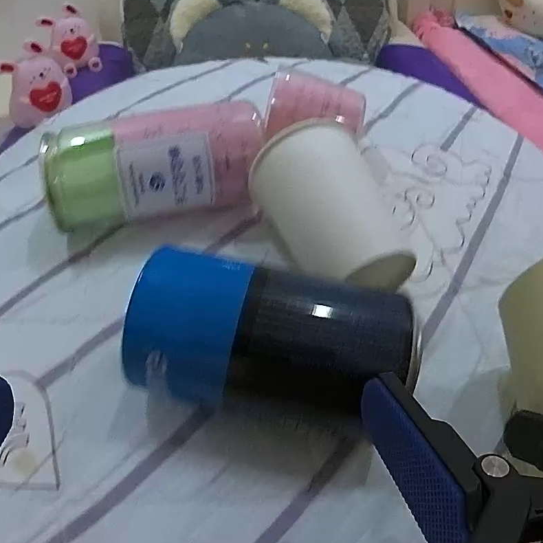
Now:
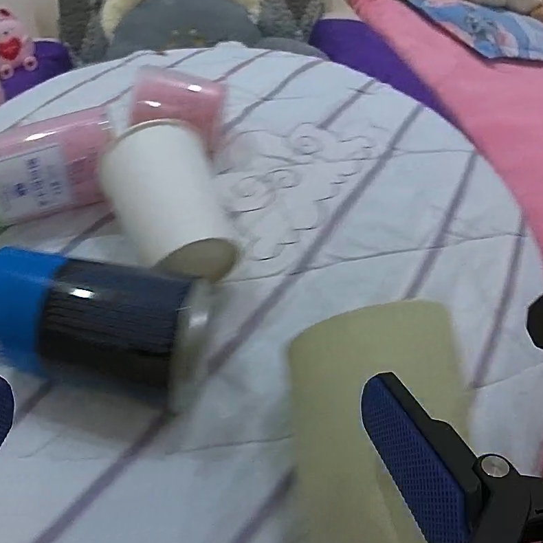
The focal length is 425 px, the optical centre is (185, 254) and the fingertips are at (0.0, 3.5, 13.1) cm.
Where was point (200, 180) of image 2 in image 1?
[373, 188]
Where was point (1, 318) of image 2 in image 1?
[179, 333]
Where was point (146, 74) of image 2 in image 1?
[280, 73]
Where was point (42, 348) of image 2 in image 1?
[233, 371]
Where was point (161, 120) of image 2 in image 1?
[329, 121]
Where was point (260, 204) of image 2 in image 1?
[406, 222]
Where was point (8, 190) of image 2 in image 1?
[141, 182]
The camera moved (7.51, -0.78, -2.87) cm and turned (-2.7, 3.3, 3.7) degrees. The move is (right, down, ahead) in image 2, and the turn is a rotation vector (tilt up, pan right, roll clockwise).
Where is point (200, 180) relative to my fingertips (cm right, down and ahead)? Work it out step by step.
Same point in image 1: (373, 188)
Lens distortion: too large to triangulate
Estimated depth ≈ 23.1 cm
Right of the camera = (x - centre x) * depth / focal length = (200 - 185) * 23.1 / 425 = 0.8 cm
Down from the camera = (y - centre y) * depth / focal length = (180 - 254) * 23.1 / 425 = -4.0 cm
Offset = (right, down, depth) - fingertips = (0.8, -4.0, 23.1) - (0.0, 3.5, 13.1) = (0.8, -7.5, 10.0) cm
Between the fingers? no
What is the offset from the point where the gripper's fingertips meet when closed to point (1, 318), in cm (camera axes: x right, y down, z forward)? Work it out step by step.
Same point in image 1: (179, 333)
Lens distortion: too large to triangulate
Estimated depth ≈ 18.0 cm
Right of the camera ≈ -8.4 cm
Down from the camera ≈ 2.9 cm
Offset = (right, down, depth) - fingertips = (-8.4, 2.9, 18.0) - (0.0, 3.5, 13.1) = (-8.4, -0.6, 4.9) cm
Between the fingers? no
